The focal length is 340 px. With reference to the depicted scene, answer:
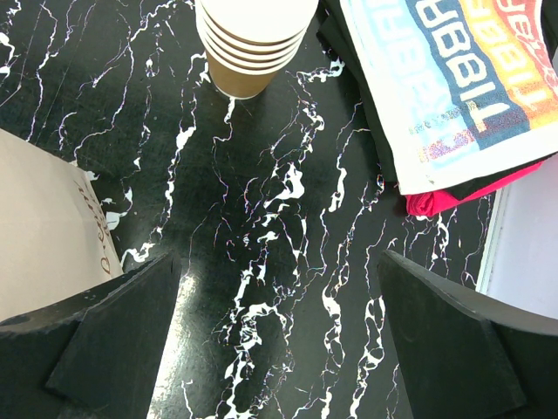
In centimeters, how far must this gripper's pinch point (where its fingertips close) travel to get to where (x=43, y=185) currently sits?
15.3

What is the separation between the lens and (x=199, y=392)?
34.3 cm

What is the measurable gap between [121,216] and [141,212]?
0.063 ft

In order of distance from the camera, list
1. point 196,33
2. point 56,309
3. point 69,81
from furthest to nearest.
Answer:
1. point 196,33
2. point 69,81
3. point 56,309

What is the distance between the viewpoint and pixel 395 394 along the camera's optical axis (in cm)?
38.9

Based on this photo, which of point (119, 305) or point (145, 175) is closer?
point (119, 305)

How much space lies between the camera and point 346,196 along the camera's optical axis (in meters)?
0.391

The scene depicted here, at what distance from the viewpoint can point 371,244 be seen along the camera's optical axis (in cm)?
39.4

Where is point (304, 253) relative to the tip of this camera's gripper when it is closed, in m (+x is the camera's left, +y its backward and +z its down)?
(-0.026, -0.226, 0.025)

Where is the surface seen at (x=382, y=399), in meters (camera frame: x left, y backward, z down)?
(-0.114, -0.385, 0.211)

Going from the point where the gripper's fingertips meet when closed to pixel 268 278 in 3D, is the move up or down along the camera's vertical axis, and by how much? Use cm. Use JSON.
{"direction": "down", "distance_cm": 5.0}

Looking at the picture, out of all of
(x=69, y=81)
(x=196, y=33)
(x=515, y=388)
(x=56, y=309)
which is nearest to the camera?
(x=515, y=388)

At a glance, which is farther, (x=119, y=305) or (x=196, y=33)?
(x=196, y=33)

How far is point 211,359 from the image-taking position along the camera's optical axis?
13.68 inches

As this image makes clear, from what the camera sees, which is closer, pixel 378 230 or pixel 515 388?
pixel 515 388

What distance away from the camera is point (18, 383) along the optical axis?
0.059 m

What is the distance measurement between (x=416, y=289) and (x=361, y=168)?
0.989ft

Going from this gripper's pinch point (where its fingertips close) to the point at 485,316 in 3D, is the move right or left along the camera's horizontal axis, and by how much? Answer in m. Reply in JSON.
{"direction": "right", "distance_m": 0.048}

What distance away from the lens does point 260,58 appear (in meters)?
0.257

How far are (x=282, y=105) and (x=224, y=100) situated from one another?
0.208 ft

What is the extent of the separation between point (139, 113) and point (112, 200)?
93 mm

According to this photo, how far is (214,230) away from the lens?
0.356 meters

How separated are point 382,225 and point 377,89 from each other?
0.151 m

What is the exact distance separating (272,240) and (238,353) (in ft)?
0.403

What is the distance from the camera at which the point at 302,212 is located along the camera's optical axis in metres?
0.378

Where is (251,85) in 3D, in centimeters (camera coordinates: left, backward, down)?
(2.9, -32.2, -12.1)

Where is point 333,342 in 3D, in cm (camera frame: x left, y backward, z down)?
(-5.6, -37.7, 14.3)
